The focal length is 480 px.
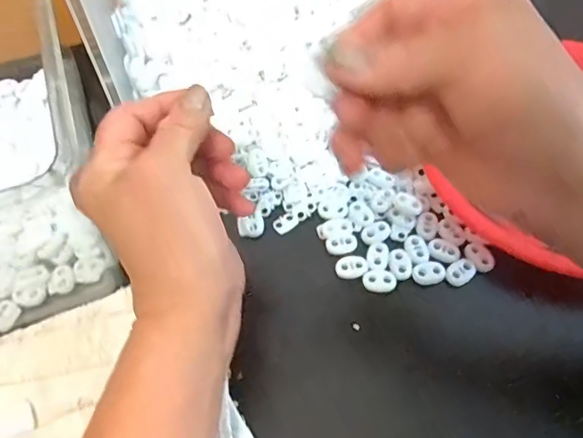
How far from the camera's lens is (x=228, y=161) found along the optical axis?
10.85 inches

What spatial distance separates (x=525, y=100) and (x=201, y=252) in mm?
146

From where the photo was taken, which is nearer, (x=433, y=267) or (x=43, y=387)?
(x=43, y=387)

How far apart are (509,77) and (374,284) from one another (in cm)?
18.0

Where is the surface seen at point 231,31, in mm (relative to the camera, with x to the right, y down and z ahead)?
(-50, -158, 406)

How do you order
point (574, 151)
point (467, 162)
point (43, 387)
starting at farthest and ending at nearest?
point (43, 387), point (467, 162), point (574, 151)

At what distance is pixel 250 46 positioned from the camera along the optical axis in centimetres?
40.6

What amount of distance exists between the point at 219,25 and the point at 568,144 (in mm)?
309

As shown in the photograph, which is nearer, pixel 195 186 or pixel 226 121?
pixel 195 186

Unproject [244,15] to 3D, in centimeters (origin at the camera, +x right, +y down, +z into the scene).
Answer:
(-4.0, -17.1, 40.7)

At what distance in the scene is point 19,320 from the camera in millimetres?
328

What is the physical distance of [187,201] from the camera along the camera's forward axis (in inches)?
8.65

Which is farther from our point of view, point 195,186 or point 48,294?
point 48,294

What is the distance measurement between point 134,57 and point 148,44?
16 millimetres

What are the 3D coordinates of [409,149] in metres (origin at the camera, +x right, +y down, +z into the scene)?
(0.057, -0.033, 0.232)

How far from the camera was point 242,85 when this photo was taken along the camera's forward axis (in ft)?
1.328

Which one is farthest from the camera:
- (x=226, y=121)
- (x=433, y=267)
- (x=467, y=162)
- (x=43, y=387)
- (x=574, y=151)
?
(x=226, y=121)

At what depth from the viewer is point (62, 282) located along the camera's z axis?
0.340m

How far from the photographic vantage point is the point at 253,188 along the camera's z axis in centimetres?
38.0

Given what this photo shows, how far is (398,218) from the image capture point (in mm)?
357

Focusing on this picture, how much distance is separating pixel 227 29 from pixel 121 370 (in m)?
0.297

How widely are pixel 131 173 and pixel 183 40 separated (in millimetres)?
228

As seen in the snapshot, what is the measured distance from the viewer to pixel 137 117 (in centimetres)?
25.7
